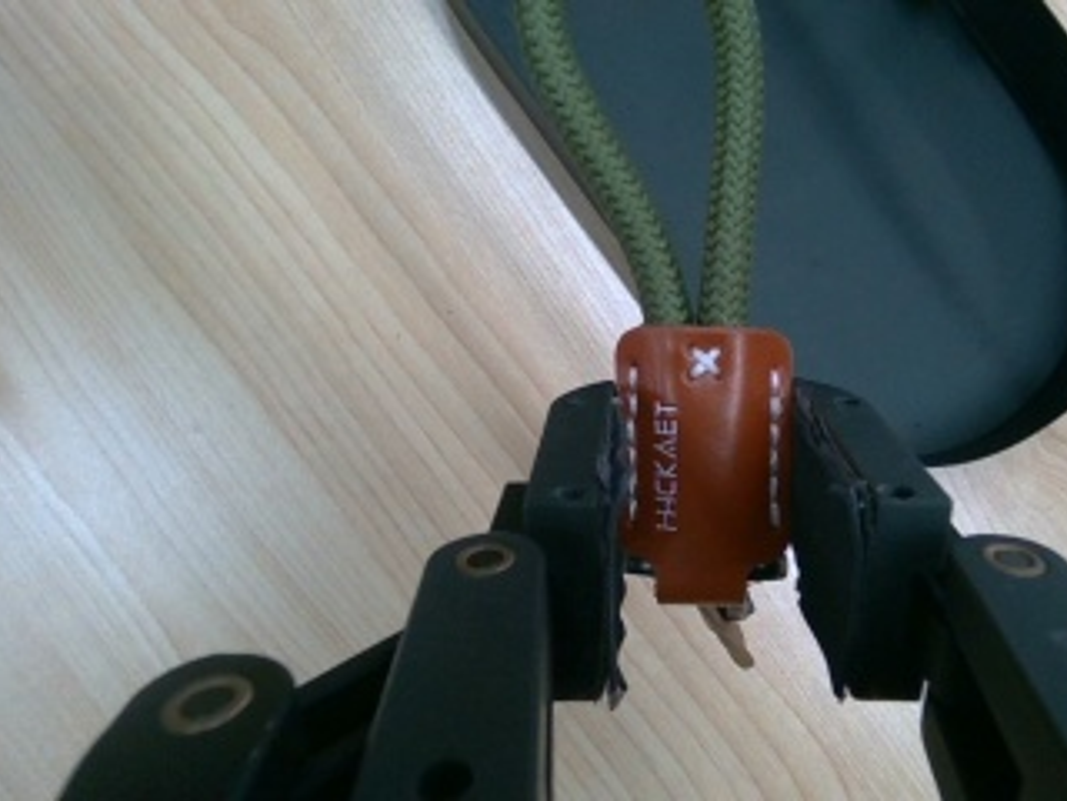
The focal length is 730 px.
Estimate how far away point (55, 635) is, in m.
0.23
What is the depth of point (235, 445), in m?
0.24
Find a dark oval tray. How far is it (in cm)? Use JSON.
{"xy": [955, 241], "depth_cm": 25.8}
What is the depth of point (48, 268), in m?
0.23
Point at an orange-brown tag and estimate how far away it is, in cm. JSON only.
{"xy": [705, 375], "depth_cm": 9.4}
